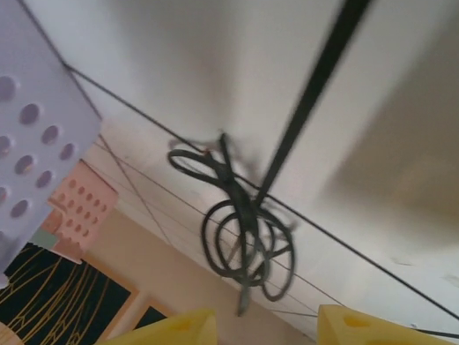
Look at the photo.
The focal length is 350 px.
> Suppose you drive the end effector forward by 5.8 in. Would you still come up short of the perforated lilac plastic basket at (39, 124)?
no
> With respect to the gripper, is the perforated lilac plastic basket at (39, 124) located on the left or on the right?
Left.
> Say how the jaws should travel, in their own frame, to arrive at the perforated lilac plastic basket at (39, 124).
Left by 3.4 in, up by 1.5 in and forward by 2.4 in.
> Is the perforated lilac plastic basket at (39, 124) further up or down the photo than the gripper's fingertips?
Up.
